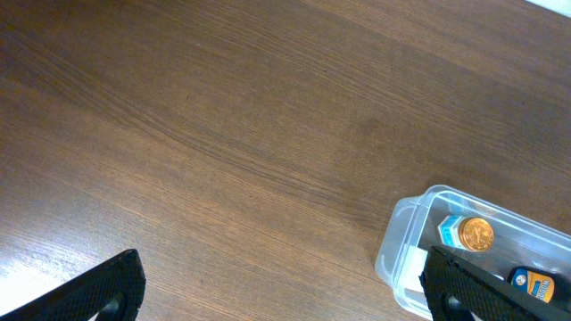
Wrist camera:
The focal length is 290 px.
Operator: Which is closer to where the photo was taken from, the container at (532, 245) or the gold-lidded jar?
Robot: The gold-lidded jar.
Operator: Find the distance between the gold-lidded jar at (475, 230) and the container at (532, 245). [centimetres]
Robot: ~13.5 centimeters.
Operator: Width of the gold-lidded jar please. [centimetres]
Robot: ~4.2 centimeters.
